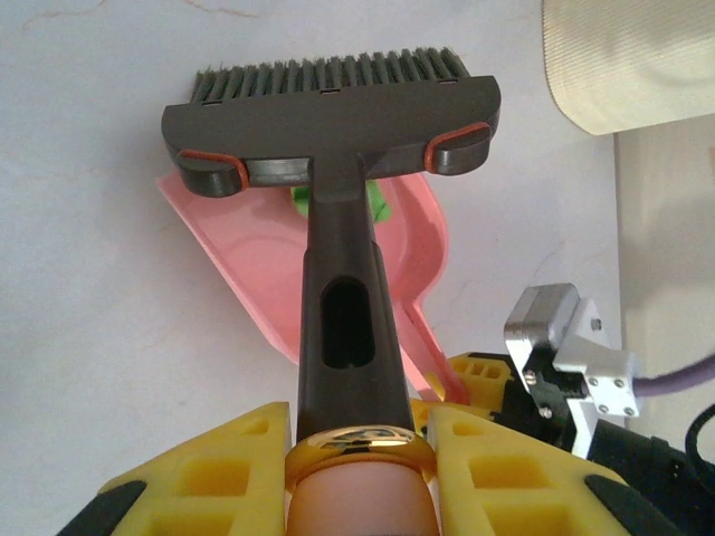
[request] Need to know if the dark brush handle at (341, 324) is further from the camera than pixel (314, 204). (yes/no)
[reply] No.
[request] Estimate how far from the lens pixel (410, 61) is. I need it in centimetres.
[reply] 22.7 cm.
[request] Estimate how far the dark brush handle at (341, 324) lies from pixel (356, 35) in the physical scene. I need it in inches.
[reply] 11.5 in.
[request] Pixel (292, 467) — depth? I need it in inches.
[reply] 3.1 in.
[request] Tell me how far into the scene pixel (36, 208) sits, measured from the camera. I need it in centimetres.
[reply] 19.1 cm.
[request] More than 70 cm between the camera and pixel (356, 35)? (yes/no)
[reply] No.
